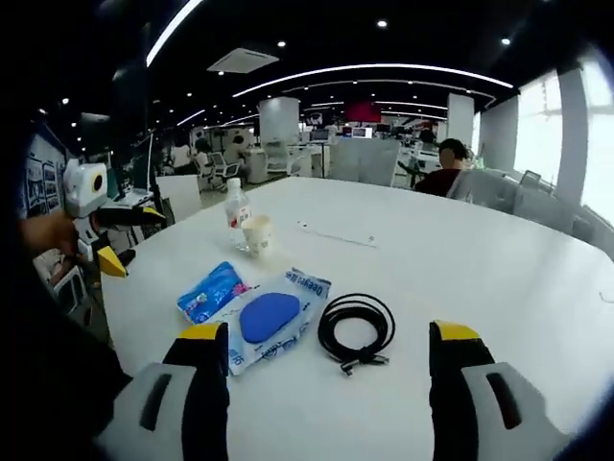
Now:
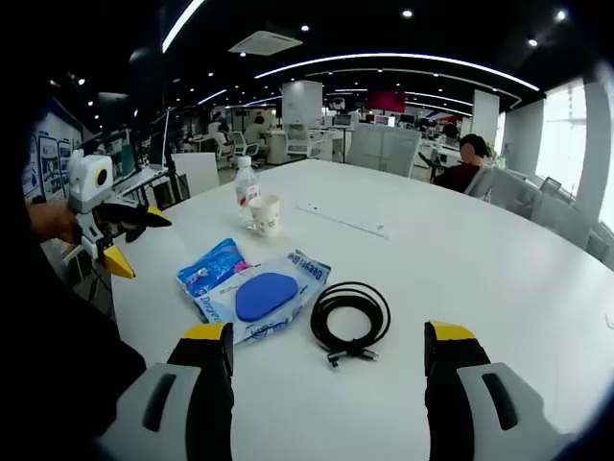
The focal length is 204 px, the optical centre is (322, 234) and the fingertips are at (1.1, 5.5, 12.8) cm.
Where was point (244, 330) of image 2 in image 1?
[253, 352]
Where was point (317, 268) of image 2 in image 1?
[317, 284]
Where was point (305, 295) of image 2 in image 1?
[309, 311]
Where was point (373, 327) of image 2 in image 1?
[379, 334]
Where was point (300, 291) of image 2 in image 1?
[303, 308]
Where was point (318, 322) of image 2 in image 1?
[327, 335]
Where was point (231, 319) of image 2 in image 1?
[237, 341]
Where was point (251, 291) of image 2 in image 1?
[255, 313]
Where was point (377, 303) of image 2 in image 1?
[380, 312]
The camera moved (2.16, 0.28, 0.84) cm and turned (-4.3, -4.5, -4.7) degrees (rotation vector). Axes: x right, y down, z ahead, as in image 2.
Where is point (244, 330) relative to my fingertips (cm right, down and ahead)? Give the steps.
Match in image 1: (253, 352)
Lens distortion: noticeable, but triangulation still works here
With the camera's turn undone = (253, 352) rotated by (4.3, 4.5, 4.7) degrees = (264, 325)
Shift in x = 264 − 244 = 20 px
Pixels from centre = 264 − 322 = -58 px
Depth = (focal length × move right − pixels from centre × move ahead) ÷ shift = (204 × 2.16 − (-58) × 0.84) ÷ 20 = (440.64 − (-48.72)) ÷ 20 = 489.36 ÷ 20 = 24.5 cm
Right of the camera ≈ -10.9 cm
Down from the camera ≈ 13.3 cm
From the fingertips = (right, down, depth) − fingertips = (-10.9, 13.3, 24.5) − (1.1, 5.5, 12.8) = (-12.0, 7.8, 11.7) cm
Between the fingers? no
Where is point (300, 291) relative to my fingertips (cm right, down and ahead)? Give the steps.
Match in image 1: (303, 308)
Lens distortion: small
With the camera's turn undone = (303, 308) rotated by (4.3, 4.5, 4.7) degrees = (314, 290)
Shift in x = 314 − 300 = 14 px
Pixels from centre = 314 − 322 = -8 px
Depth = (focal length × move right − pixels from centre × move ahead) ÷ shift = (204 × 2.16 − (-8) × 0.84) ÷ 14 = (440.64 − (-6.72)) ÷ 14 = 447.36 ÷ 14 = 32.0 cm
Right of the camera ≈ -3.6 cm
Down from the camera ≈ 9.2 cm
From the fingertips = (right, down, depth) − fingertips = (-3.6, 9.2, 32.0) − (1.1, 5.5, 12.8) = (-4.7, 3.7, 19.2) cm
Between the fingers? no
